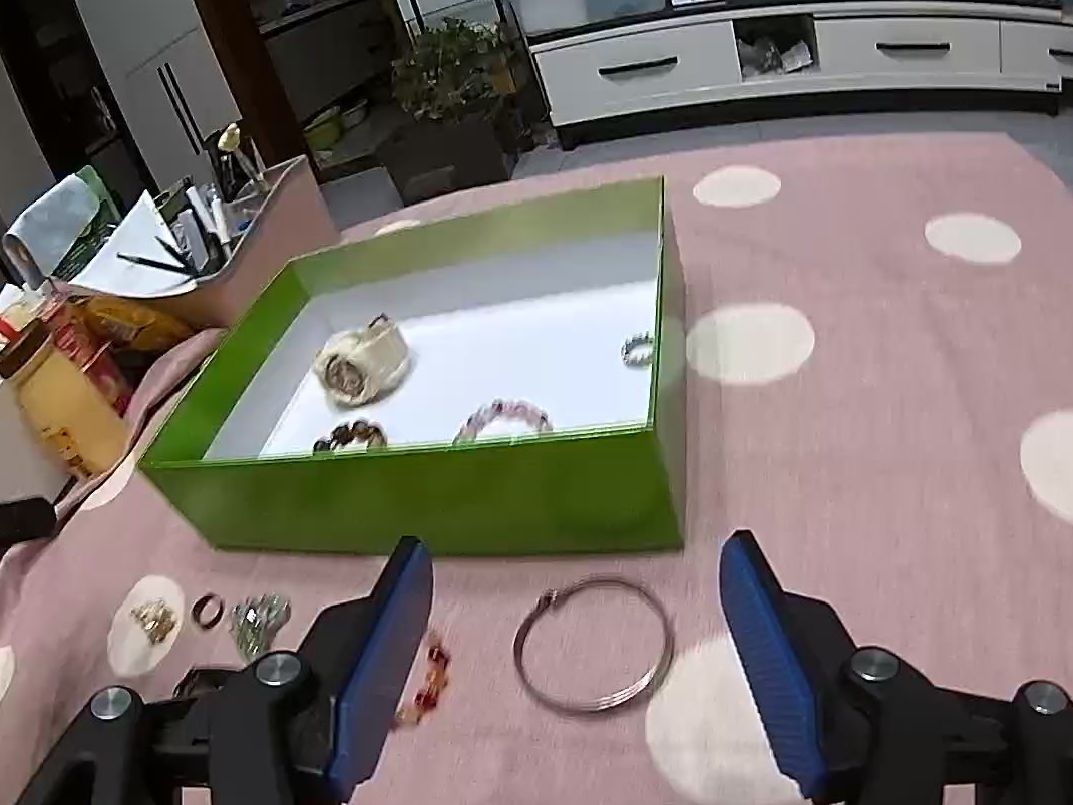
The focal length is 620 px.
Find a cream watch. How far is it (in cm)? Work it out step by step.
Location: (364, 361)
Edges: (345, 331), (383, 398)
Size in the image = √((383 - 345)² + (398 - 331)²) = 77 px
Physical size ≈ 4.8 cm
Distance from the camera = focal length × physical size / size in the image = 620 × 4.8 / 77 = 38.6 cm
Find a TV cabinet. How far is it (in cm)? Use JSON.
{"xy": [830, 50], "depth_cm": 148.8}
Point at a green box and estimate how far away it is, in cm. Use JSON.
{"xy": [429, 506], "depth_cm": 24.3}
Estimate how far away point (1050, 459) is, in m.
0.22
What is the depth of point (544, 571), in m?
0.26
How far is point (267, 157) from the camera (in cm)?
239.1
